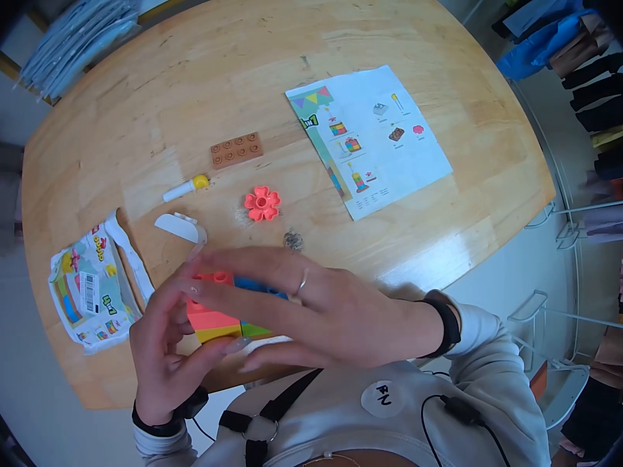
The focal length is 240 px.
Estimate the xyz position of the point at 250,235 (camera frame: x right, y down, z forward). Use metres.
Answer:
(-0.073, 0.002, 0.279)

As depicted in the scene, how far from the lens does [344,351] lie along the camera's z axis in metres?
0.13

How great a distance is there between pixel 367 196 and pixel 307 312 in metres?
0.20

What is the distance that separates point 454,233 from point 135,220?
45.1cm

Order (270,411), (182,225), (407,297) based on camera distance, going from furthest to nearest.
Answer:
(407,297), (182,225), (270,411)

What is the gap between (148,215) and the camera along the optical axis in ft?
0.88

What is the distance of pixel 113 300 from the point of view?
0.767ft

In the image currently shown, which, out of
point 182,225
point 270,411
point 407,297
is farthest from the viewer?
point 407,297

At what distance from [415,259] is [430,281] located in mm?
41

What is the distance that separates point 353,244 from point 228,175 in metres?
0.18

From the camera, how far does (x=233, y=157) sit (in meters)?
0.27

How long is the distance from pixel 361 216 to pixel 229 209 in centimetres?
16.1

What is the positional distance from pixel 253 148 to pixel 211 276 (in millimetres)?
188

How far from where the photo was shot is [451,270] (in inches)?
11.80

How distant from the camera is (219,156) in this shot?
0.27m

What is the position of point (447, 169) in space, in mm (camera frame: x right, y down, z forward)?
(203, -98, 308)

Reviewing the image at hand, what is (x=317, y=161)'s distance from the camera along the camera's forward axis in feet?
0.96

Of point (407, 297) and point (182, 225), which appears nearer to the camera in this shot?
point (182, 225)

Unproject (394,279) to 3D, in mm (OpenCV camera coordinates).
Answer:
(106, 58, 288)

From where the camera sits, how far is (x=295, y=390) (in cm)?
20.4

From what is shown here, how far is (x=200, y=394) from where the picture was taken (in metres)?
0.21

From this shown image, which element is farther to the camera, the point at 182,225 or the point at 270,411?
the point at 182,225
